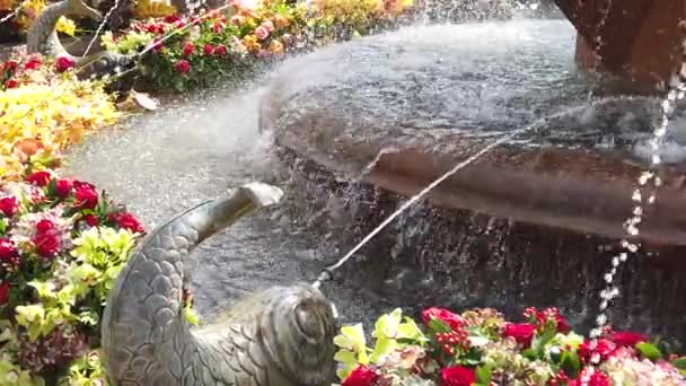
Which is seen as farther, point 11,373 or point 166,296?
point 11,373

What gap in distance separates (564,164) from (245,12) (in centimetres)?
518

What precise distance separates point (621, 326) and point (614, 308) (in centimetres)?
7

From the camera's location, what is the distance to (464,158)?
2.89 meters

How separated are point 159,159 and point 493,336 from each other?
9.44 feet

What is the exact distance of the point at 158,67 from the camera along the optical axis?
6.09 m

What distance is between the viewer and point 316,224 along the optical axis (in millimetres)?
3520

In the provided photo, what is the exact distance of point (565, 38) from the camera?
5.05 m

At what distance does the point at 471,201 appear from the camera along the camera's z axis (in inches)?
113

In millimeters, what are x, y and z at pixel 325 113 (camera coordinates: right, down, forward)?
(-72, -329, 3514)

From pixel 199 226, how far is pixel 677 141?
6.05ft

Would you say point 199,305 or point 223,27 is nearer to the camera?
point 199,305

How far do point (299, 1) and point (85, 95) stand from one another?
182 inches

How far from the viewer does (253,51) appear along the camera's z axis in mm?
6879

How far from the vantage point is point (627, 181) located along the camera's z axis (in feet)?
8.68

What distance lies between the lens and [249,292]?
3.00 m

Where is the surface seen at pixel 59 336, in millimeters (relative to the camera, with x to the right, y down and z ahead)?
(-752, 381, 2252)

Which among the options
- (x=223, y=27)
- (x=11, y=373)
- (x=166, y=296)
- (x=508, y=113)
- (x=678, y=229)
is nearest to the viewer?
(x=166, y=296)

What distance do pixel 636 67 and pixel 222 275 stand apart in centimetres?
189

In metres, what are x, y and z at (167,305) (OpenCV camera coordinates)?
(-0.37, 0.23, 1.78)

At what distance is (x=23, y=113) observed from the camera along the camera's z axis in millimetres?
4379

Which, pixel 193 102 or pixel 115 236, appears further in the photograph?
pixel 193 102

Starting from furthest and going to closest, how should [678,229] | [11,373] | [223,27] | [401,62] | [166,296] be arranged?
[223,27], [401,62], [678,229], [11,373], [166,296]
